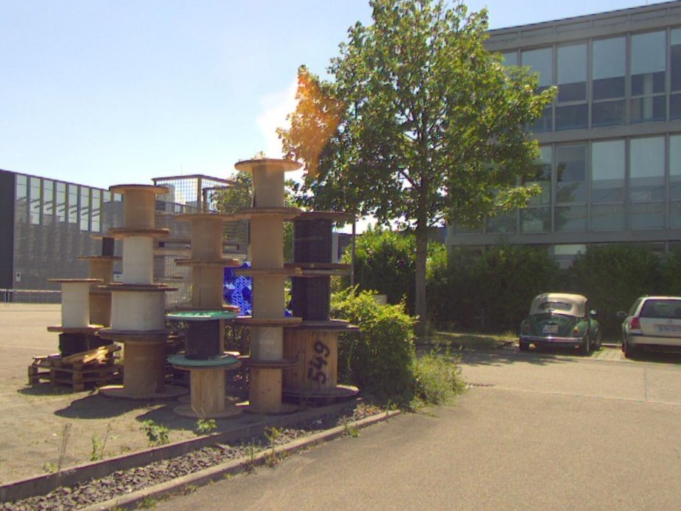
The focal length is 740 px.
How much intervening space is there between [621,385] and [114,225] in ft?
28.7

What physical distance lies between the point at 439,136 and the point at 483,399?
37.6ft

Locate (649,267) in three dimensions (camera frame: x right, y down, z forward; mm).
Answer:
(9293, 398, 24928)

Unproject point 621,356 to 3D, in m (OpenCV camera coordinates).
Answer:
(6.26, 2.24, 18.20)

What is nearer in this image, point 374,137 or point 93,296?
point 93,296

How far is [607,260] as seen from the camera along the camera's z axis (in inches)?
1002

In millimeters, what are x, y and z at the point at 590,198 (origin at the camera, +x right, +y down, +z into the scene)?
(8818, -1928, 28960)

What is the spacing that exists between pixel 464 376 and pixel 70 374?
6.79 meters

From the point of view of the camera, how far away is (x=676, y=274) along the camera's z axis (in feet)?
79.8

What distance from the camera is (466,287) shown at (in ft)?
86.5

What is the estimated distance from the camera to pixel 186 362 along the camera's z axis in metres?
7.80

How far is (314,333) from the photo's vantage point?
9.24 m

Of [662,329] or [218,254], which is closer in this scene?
[218,254]

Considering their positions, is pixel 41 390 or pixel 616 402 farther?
pixel 616 402

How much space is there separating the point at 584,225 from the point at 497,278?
5318mm

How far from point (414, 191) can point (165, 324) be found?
13484 millimetres

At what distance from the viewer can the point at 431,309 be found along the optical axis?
26.4 meters

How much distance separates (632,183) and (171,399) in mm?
23461

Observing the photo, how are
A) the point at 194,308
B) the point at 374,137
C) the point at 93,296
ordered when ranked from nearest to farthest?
the point at 194,308, the point at 93,296, the point at 374,137

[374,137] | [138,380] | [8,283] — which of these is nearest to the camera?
[138,380]

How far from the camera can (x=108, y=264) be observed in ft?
37.2

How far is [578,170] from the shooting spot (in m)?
33.6

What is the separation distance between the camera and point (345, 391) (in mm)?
9050
